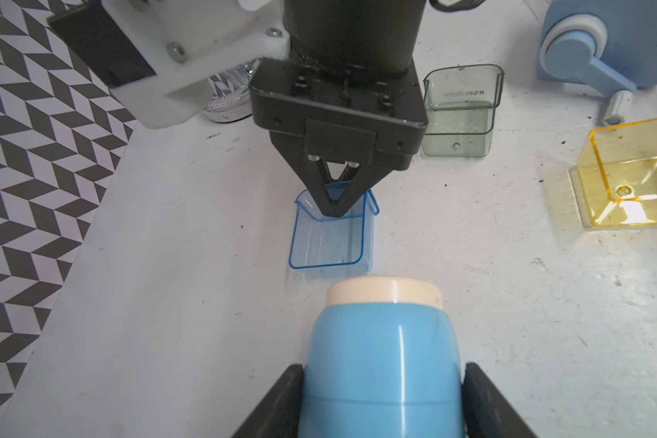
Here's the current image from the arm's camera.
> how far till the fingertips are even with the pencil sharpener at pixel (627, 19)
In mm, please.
119
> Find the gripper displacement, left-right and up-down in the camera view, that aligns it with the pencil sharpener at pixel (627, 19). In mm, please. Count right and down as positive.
147, -118
